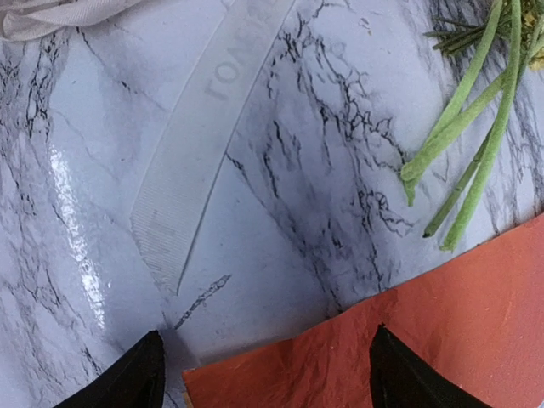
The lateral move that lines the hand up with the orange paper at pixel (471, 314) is 4.8 inches right.
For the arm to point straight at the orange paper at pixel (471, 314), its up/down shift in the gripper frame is 1.3 inches down.
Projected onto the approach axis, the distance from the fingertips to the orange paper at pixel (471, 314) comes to 1.2 inches.
